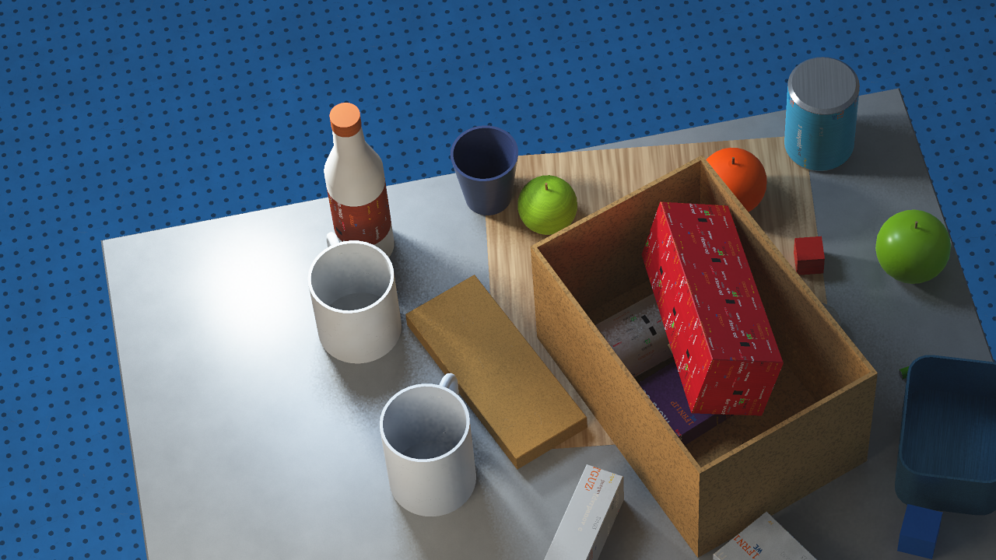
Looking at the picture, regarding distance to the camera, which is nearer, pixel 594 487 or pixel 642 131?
pixel 594 487

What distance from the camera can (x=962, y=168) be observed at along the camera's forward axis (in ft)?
12.729

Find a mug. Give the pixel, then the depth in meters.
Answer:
(355, 300), 2.918 meters

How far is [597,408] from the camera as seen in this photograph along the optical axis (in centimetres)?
280.7

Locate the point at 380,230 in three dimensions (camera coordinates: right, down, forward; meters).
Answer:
(-0.121, -0.051, 2.900)

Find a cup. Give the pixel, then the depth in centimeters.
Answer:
[485, 168], 298.3 centimeters

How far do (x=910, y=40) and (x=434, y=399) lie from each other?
1482 millimetres

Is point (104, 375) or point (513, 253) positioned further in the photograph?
point (104, 375)

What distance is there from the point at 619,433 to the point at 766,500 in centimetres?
16.2

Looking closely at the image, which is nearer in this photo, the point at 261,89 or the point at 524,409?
the point at 524,409

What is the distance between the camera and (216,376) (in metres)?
2.881

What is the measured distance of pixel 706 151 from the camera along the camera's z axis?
9.851ft

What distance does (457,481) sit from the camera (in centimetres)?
274.1

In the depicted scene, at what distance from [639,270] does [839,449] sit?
0.983 ft

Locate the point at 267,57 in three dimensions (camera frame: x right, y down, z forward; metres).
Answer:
(-0.332, -0.321, 4.045)

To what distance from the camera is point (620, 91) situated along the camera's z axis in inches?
156.72

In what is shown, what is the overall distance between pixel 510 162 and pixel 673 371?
0.299 metres

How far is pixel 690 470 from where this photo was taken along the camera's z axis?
2620 millimetres

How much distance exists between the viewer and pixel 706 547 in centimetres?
273.4
